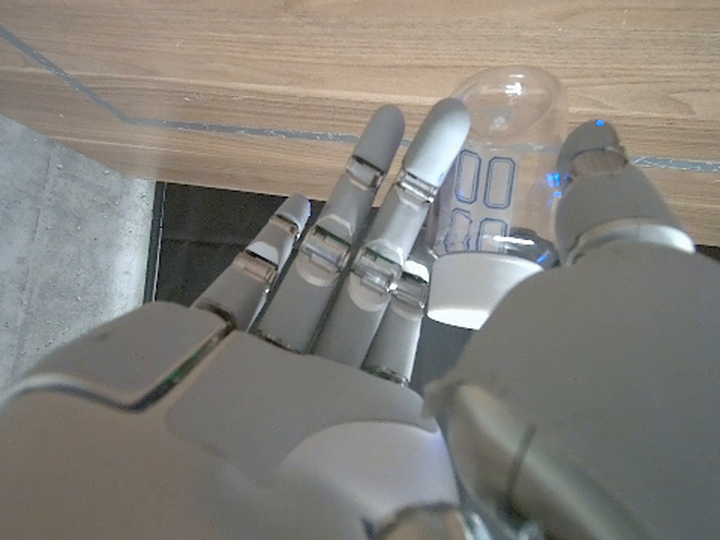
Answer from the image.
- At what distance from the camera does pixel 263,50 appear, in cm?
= 27.4
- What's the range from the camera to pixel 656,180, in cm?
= 38.8
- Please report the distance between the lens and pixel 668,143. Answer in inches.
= 12.4
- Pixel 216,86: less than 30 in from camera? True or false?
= True
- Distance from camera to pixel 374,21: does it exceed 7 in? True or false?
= True
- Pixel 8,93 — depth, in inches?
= 16.0
